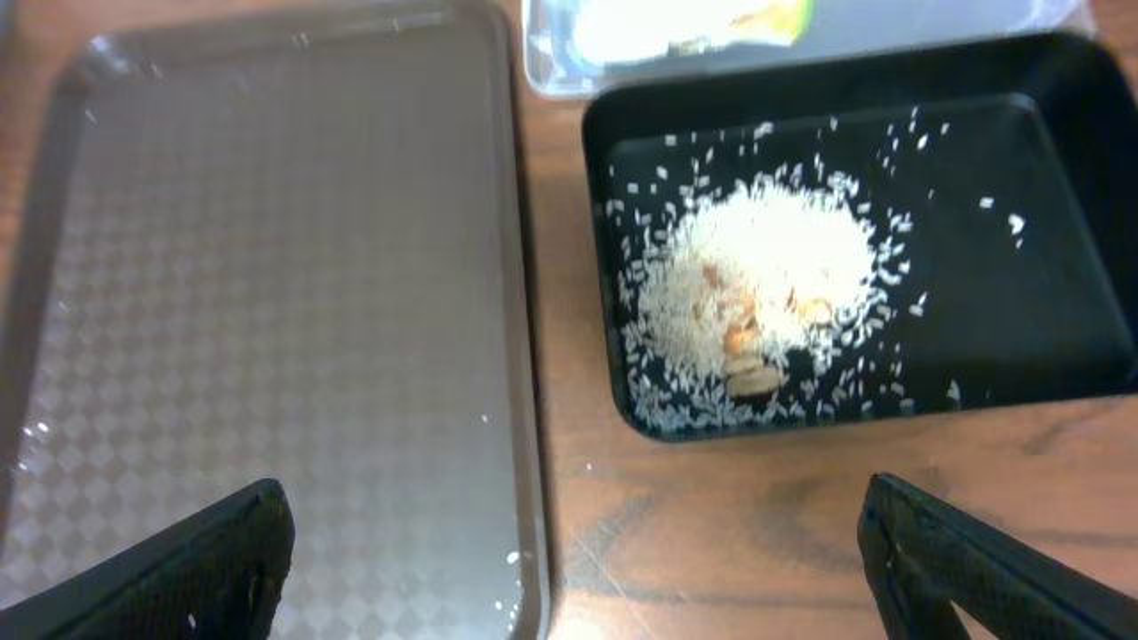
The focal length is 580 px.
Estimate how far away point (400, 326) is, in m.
0.318
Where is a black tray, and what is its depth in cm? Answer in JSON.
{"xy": [1021, 335], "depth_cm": 28.8}
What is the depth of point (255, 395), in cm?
31.3
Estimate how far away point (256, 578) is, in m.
0.086
